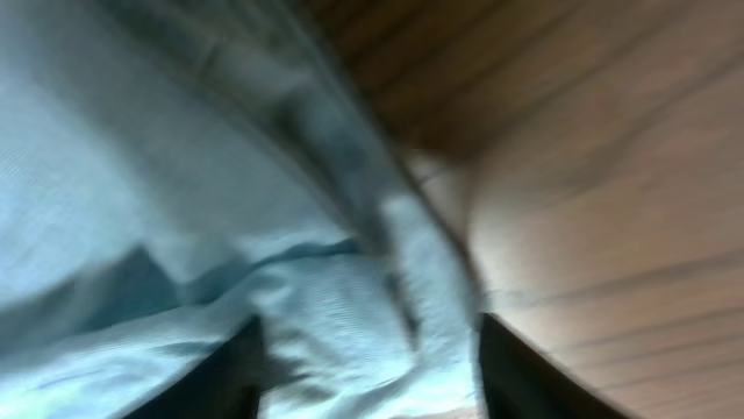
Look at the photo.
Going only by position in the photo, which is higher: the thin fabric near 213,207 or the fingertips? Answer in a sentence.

In the photo, the thin fabric near 213,207 appears higher than the fingertips.

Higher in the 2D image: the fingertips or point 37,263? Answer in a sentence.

Point 37,263 is higher in the 2D image.

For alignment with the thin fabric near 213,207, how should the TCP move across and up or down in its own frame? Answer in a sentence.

The move is 0.036 meters left and 0.035 meters up.

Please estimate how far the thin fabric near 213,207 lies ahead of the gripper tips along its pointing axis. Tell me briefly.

Approximately 0.008 meters.

